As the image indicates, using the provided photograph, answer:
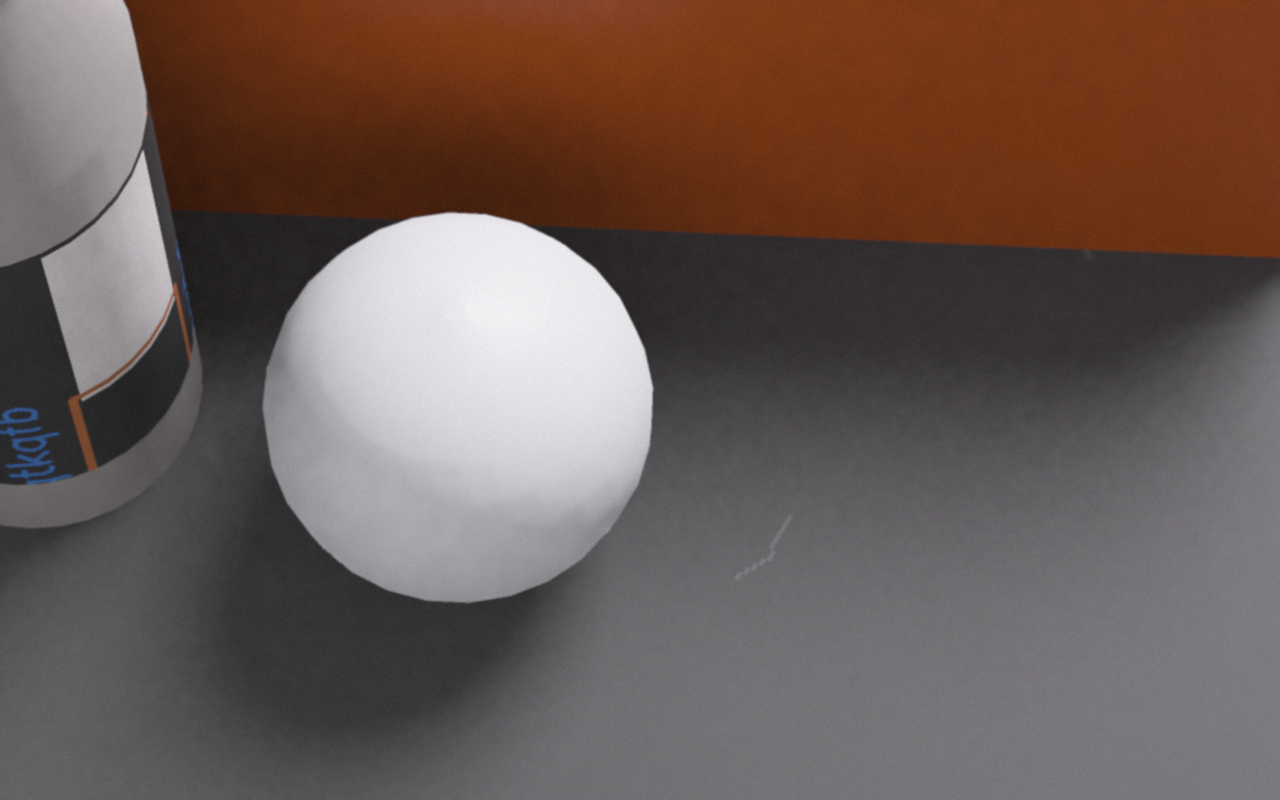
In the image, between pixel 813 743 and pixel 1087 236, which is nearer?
pixel 813 743

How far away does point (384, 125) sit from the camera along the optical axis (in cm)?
44.6

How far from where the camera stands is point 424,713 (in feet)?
1.41

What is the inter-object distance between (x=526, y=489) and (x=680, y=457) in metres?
0.06

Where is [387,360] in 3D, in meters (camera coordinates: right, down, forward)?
(-0.035, -0.005, 0.396)

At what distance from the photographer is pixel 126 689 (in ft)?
1.41

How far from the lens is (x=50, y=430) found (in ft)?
1.36

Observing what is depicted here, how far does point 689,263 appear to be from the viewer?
0.47 meters

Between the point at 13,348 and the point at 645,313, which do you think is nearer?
the point at 13,348

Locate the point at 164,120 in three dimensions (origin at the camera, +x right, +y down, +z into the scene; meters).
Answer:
(-0.074, -0.043, 0.446)

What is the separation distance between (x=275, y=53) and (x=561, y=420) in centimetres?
7.6

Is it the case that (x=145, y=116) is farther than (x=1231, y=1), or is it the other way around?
(x=1231, y=1)

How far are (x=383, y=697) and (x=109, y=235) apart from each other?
0.09 meters

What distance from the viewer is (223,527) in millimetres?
443

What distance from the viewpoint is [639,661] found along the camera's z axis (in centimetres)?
43.5

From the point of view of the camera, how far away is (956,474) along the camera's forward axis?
0.45 m
